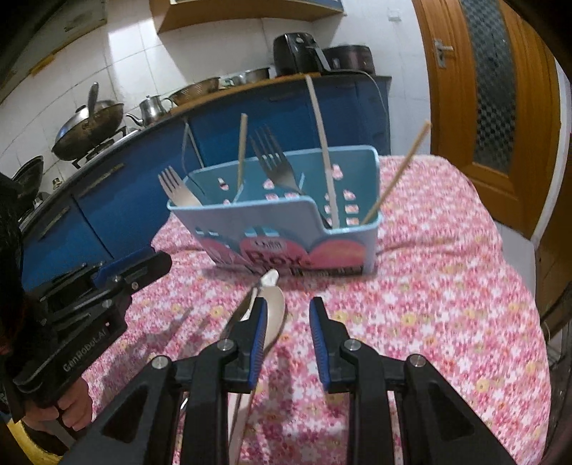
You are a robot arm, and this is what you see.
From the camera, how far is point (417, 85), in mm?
Point (417, 85) sits about 857 millimeters away.
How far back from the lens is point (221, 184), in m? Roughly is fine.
The depth is 0.23 meters.
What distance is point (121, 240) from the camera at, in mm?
Its depth is about 502 millimeters.
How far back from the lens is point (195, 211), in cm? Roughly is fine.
Close to 18 centimeters.
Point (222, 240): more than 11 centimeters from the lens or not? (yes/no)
yes
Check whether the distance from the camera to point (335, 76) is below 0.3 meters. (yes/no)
no
